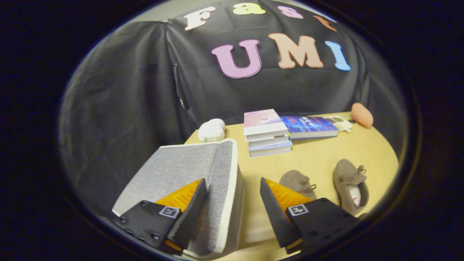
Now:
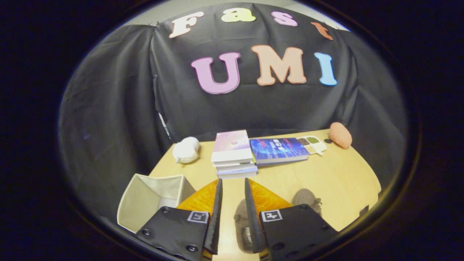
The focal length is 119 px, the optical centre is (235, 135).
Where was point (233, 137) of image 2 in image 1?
[262, 114]
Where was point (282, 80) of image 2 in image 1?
[301, 64]
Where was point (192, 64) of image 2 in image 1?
[212, 51]
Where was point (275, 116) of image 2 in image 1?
[298, 99]
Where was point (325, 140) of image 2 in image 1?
[349, 120]
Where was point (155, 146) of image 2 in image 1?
[176, 132]
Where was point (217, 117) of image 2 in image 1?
[241, 101]
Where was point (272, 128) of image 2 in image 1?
[295, 111]
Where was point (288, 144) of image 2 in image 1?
[317, 121]
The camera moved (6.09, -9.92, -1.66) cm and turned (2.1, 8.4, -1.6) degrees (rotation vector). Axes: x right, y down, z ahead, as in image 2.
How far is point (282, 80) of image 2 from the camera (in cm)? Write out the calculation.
Match in image 1: (301, 64)
Lens distortion: too large to triangulate
Estimated depth: about 65.3 cm
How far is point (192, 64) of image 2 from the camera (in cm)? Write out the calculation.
Match in image 1: (212, 51)
Lens distortion: too large to triangulate
Estimated depth: about 62.5 cm
